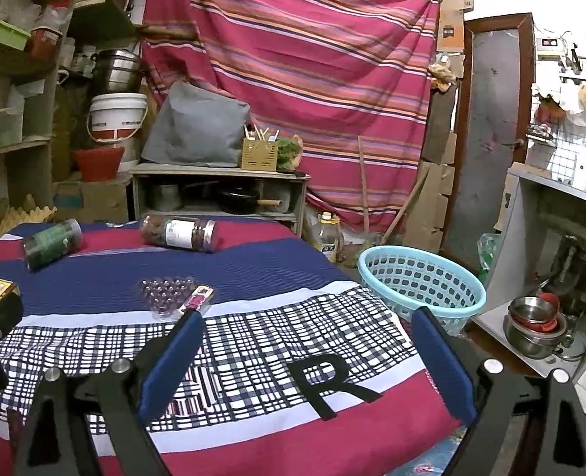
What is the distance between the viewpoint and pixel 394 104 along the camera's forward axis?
159.5 cm

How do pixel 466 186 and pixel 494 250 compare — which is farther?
pixel 466 186

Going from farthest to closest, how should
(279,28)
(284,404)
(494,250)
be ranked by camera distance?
(279,28), (494,250), (284,404)

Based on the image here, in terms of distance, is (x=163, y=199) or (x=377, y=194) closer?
(x=163, y=199)

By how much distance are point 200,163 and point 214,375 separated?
105.0 cm

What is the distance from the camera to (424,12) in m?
1.326

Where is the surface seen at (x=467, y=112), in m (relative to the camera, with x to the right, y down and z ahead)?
(1.202, -0.871, 1.485)

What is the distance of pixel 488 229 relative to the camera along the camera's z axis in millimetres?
1433

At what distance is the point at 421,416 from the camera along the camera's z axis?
0.642 feet

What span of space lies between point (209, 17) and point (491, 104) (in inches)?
70.22

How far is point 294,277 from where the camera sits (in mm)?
429

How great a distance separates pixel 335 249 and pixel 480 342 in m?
0.921

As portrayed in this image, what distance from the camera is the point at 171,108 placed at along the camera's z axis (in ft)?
3.351

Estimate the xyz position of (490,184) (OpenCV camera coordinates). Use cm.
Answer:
(124.3, -33.4, 138.4)

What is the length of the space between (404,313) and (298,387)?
0.668 ft

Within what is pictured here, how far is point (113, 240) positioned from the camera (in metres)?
0.466

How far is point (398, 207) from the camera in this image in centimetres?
185.4

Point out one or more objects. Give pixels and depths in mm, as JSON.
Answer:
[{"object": "striped tablecloth", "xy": [260, 269], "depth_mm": 438}]
